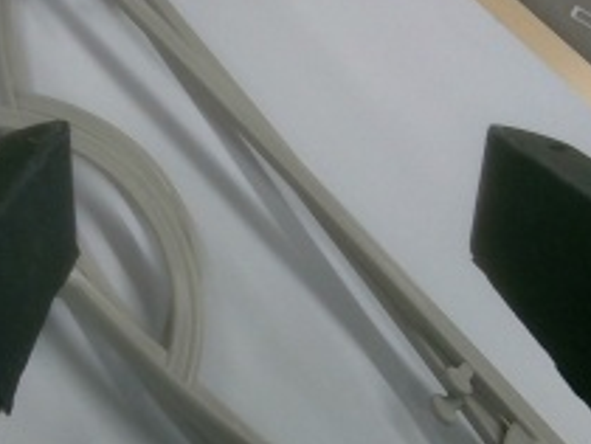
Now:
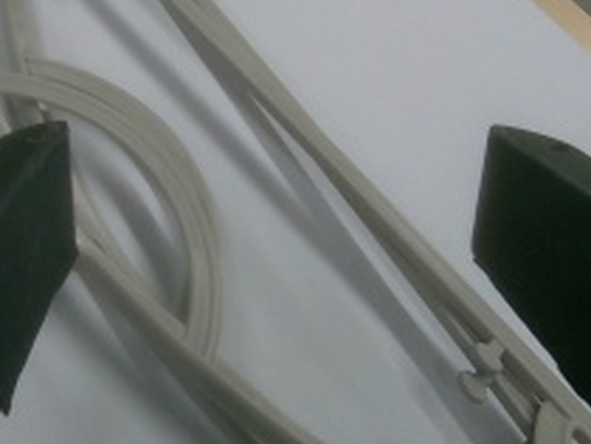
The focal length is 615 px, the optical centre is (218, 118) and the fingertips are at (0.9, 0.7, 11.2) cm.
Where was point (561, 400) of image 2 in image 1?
[527, 421]
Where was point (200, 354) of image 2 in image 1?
[181, 380]
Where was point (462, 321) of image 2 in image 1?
[434, 345]
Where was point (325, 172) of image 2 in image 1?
[302, 201]
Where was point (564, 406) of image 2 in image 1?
[530, 427]
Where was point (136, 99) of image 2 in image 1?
[123, 132]
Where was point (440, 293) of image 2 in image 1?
[413, 319]
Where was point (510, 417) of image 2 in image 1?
[480, 438]
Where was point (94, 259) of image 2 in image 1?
[81, 289]
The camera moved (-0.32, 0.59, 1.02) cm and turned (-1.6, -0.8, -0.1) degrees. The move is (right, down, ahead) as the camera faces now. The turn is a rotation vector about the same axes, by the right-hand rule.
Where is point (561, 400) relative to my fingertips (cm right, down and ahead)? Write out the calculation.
Match in image 1: (527, 421)
Lens distortion: small
With the camera's turn undone = (527, 421) rotated by (1.6, 0.8, 0.1) degrees = (533, 403)
Shift in x = 533 - 561 = -28 px
Pixels from centre = 533 - 218 = 315 px
Depth = (focal length * move right - pixels from centre * move ahead) / shift = (615 * (-0.32) - 315 * 1.02) / (-28) = (-196.8 - 321.3) / (-28) = -518.1 / (-28) = 18.5 cm
Right of the camera = (x - centre x) * depth / focal length = (561 - 218) * 18.5 / 615 = 10.3 cm
Down from the camera = (y - centre y) * depth / focal length = (400 - 118) * 18.5 / 615 = 8.5 cm
From the fingertips = (right, down, depth) - fingertips = (10.3, 8.5, 18.5) - (0.9, 0.7, 11.2) = (9.4, 7.8, 7.3) cm
Would closing now pinch that exact spot? no
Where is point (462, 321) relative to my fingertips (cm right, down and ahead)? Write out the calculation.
Match in image 1: (434, 345)
Lens distortion: small
With the camera's turn undone = (434, 345) rotated by (1.6, 0.8, 0.1) degrees = (441, 327)
Shift in x = 441 - 462 = -21 px
Pixels from centre = 441 - 218 = 223 px
Depth = (focal length * move right - pixels from centre * move ahead) / shift = (615 * (-0.32) - 223 * 1.02) / (-21) = (-196.8 - 227.46) / (-21) = -424.26 / (-21) = 20.2 cm
Right of the camera = (x - centre x) * depth / focal length = (462 - 218) * 20.2 / 615 = 8.0 cm
Down from the camera = (y - centre y) * depth / focal length = (321 - 118) * 20.2 / 615 = 6.7 cm
From the fingertips = (right, down, depth) - fingertips = (8.0, 6.7, 20.2) - (0.9, 0.7, 11.2) = (7.1, 6.0, 9.0) cm
Would closing now pinch that exact spot? no
